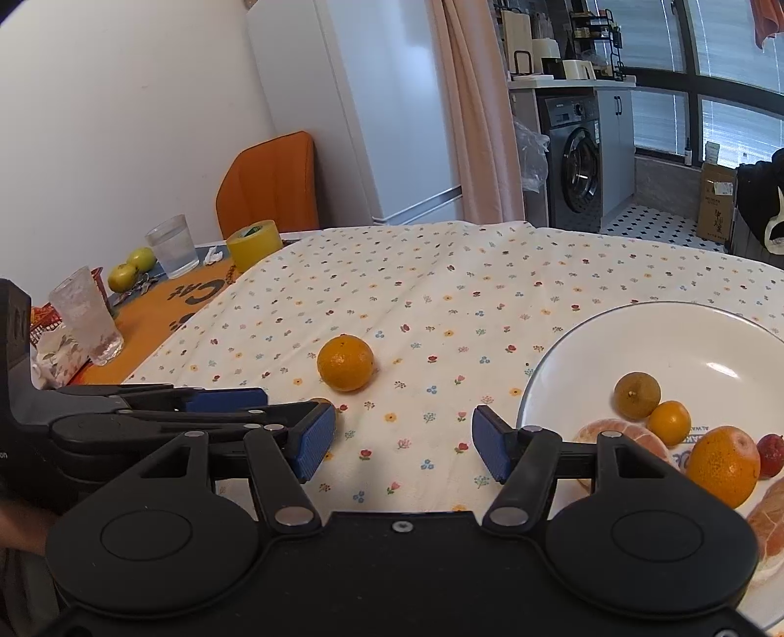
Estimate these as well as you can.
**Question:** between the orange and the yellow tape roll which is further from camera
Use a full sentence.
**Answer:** When the orange and the yellow tape roll are compared by camera distance, the farther is the yellow tape roll.

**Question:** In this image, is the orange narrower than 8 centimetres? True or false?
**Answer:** true

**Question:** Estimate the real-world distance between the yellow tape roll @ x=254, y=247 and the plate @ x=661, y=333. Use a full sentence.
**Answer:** Taking depth into account, the yellow tape roll and the plate are 48 centimetres apart.

